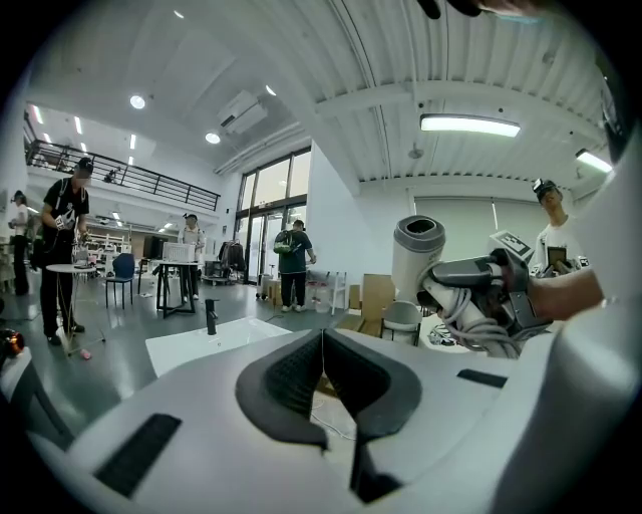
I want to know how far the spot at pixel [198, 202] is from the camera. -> The spot at pixel [198, 202] appears at a camera distance of 486.7 cm.
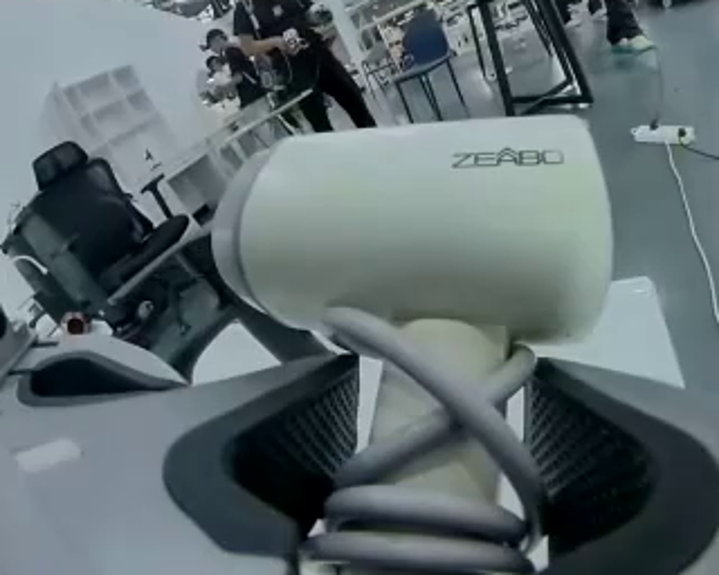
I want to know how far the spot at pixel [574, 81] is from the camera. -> The spot at pixel [574, 81] appears at a camera distance of 149.3 cm.
